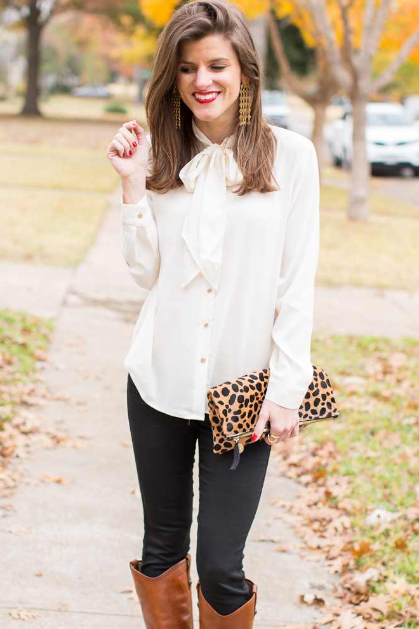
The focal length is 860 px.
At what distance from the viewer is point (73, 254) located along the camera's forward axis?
9511mm

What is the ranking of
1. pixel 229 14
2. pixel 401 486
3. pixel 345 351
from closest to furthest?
pixel 229 14 < pixel 401 486 < pixel 345 351

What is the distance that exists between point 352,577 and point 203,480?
158 centimetres

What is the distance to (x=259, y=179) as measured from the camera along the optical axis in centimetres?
231

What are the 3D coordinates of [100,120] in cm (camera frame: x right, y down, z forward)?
(-471, -840, 3722)

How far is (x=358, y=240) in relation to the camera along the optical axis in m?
11.6

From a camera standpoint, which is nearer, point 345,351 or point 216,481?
point 216,481

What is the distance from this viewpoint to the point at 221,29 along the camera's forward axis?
229 centimetres

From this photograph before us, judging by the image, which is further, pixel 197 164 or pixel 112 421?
pixel 112 421

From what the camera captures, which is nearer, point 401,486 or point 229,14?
point 229,14

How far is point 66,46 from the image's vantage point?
2995 inches

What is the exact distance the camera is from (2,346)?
6237mm

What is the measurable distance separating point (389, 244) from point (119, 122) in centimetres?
2703

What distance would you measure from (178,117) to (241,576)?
1.33 meters

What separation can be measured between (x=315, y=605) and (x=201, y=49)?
7.59 feet

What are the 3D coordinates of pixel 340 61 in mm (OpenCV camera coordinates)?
(1930, -3730, 12701)

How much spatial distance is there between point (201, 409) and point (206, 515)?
301mm

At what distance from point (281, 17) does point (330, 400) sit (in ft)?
56.5

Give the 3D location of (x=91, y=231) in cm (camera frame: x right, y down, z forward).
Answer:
(-151, -105, 1100)

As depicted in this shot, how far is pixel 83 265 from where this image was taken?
9.11 metres

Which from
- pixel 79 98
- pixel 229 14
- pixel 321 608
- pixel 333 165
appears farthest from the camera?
pixel 79 98

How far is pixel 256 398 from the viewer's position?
235cm

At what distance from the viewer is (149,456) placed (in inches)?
96.8
